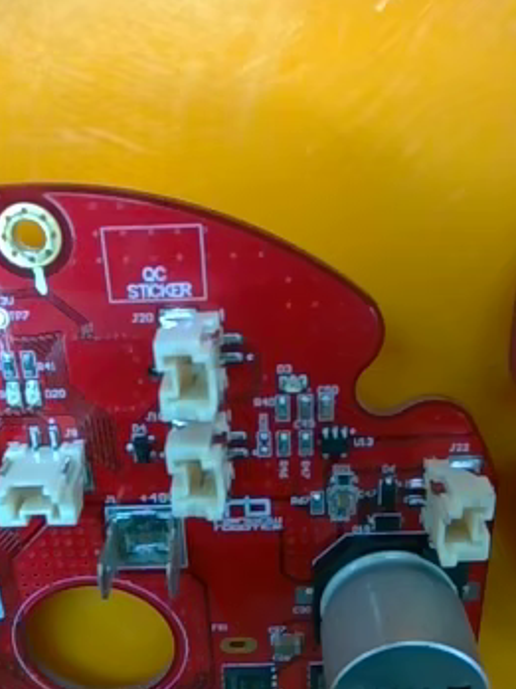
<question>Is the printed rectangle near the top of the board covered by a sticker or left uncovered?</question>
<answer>The printed rectangle is left uncovered.</answer>
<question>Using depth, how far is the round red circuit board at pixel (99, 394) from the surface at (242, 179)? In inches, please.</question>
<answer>1.1</answer>
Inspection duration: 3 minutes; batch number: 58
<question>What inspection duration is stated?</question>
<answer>The stated inspection duration is 3 minutes.</answer>
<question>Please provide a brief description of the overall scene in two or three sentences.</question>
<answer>A red circuit board with a curved outline lies against a glossy yellow-orange surface. It carries several cream-coloured connectors, a large silver cylindrical component near the bottom, and many tiny electronic parts with white printed labels.</answer>
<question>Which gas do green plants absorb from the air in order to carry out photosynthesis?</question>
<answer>Green plants absorb carbon dioxide in order to carry out photosynthesis.</answer>
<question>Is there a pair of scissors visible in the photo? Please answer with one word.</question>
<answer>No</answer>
